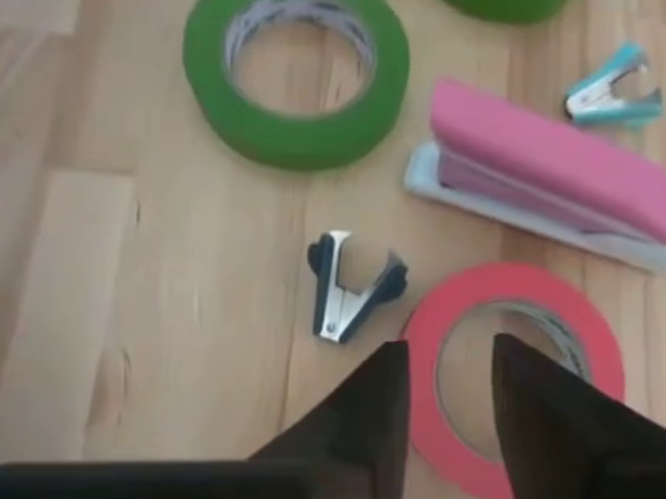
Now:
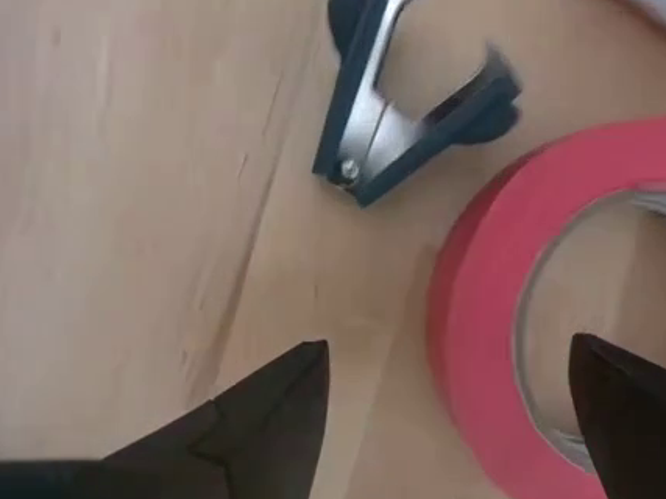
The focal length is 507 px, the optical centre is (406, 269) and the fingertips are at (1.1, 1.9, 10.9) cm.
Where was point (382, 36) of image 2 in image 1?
[335, 259]
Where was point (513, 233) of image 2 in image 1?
[420, 341]
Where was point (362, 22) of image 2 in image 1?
[324, 256]
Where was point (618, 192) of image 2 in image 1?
[471, 307]
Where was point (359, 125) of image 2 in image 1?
[332, 304]
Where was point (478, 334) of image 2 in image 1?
[416, 398]
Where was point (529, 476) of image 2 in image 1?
[464, 472]
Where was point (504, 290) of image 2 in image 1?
[423, 372]
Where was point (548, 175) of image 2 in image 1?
[433, 307]
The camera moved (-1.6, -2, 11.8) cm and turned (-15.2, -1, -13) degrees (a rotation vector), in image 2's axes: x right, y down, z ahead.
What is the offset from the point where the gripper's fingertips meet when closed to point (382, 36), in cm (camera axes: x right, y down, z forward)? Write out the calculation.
Match in image 1: (335, 259)
Lens distortion: small
With the camera's turn undone = (335, 259) rotated by (15.2, 1, 13) degrees = (361, 106)
Parallax in y = 106 - 36 = 70 px
Pixels from centre = 106 - 269 = -163 px
Depth = (focal length * move down - pixels from centre * move ahead) / parallax = (507 * (-2) - (-163) * 11.8) / 70 = (-1014 - (-1923.4)) / 70 = 909.4 / 70 = 13.0 cm
Right of the camera = (x - centre x) * depth / focal length = (382 - 406) * 13.0 / 507 = -0.6 cm
Down from the camera = (y - centre y) * depth / focal length = (36 - 269) * 13.0 / 507 = -6.0 cm
From the fingertips = (right, down, depth) - fingertips = (-0.6, -6.0, 13.0) - (1.1, 1.9, 10.9) = (-1.7, -7.9, 2.1) cm
If I closed now, would that point be between the fingertips? no
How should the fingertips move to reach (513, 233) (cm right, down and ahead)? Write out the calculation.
Match in image 1: (420, 341)
Lens distortion: small
With the camera's turn undone = (420, 341) rotated by (15.2, 1, 13) degrees = (428, 209)
Parallax in x = 428 - 513 = -85 px
Pixels from centre = 428 - 406 = 22 px
Depth = (focal length * move right - pixels from centre * move ahead) / parallax = (507 * (-1.6) - 22 * 11.8) / (-85) = (-811.2 - 259.6) / (-85) = -1070.8 / (-85) = 12.6 cm
Right of the camera = (x - centre x) * depth / focal length = (513 - 406) * 12.6 / 507 = 2.7 cm
Down from the camera = (y - centre y) * depth / focal length = (233 - 269) * 12.6 / 507 = -0.9 cm
From the fingertips = (right, down, depth) - fingertips = (2.7, -0.9, 12.6) - (1.1, 1.9, 10.9) = (1.6, -2.8, 1.7) cm
If I closed now, would that point be between the fingertips? no
